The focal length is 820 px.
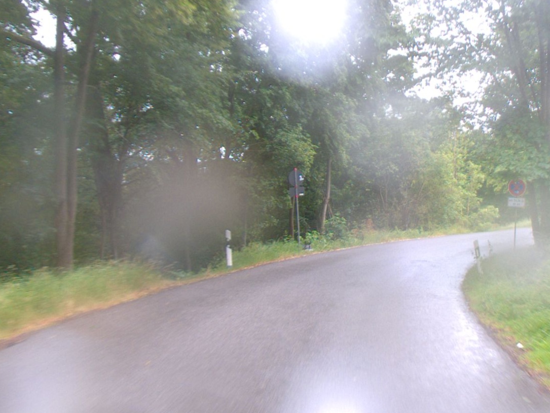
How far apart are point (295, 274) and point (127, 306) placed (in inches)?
285

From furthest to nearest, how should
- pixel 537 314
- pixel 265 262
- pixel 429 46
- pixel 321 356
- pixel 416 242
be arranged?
pixel 416 242
pixel 265 262
pixel 429 46
pixel 537 314
pixel 321 356

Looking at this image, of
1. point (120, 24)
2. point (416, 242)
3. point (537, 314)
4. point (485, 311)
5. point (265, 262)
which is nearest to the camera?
point (537, 314)

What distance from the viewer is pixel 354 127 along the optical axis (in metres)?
41.7

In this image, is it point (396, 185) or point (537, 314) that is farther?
point (396, 185)

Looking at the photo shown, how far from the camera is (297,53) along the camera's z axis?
34724 mm

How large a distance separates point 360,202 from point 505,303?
136ft

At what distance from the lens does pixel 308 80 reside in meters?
32.7

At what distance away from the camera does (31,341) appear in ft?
32.5

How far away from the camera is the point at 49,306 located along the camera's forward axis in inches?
487

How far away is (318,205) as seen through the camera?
56.7 meters

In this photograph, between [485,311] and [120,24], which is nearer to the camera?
[485,311]

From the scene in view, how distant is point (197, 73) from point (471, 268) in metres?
11.1

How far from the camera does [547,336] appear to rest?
10649mm

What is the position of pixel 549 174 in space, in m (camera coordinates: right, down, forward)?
(5.60, -0.62, 16.35)

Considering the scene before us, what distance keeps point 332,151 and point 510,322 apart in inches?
1079

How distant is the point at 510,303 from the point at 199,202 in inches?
1028

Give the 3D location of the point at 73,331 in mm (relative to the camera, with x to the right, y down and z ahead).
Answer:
(-2555, 1512, 10592)

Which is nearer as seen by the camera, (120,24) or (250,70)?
(120,24)

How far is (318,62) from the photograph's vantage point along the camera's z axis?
34.1 meters

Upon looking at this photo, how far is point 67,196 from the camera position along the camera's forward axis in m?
22.9

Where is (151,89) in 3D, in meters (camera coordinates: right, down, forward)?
(-4.32, -3.94, 29.36)

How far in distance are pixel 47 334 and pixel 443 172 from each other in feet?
156
